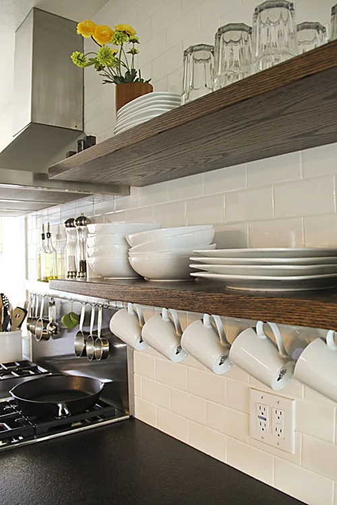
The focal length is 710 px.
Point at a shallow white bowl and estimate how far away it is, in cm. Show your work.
Pixel: (163, 233)
Endpoints: (127, 240), (212, 225)
Apparent size = √((212 - 127)² + (240 - 225)²) = 86 px
Actual size ≈ 17.1 cm
Depth = focal length · actual size / apparent size = 710 · 17.1 / 86 = 141.2 cm
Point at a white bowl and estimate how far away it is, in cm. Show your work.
Pixel: (176, 242)
Endpoints: (130, 250), (213, 235)
Apparent size = √((213 - 130)² + (250 - 235)²) = 84 px
Actual size ≈ 16.5 cm
Depth = focal length · actual size / apparent size = 710 · 16.5 / 84 = 139.5 cm
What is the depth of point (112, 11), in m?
2.035
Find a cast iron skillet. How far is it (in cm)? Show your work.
Pixel: (56, 395)
Endpoints: (14, 398), (101, 391)
Apparent size = √((101 - 14)² + (398 - 391)²) = 87 px
Actual size ≈ 24.6 cm
Depth = focal length · actual size / apparent size = 710 · 24.6 / 87 = 200.8 cm
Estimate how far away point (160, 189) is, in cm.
174.7
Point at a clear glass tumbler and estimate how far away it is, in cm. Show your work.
Pixel: (232, 54)
Endpoints: (226, 85), (238, 23)
Apparent size = √((238 - 226)² + (85 - 23)²) = 63 px
Actual size ≈ 11.5 cm
Depth = focal length · actual size / apparent size = 710 · 11.5 / 63 = 129.6 cm
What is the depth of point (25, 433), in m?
1.716
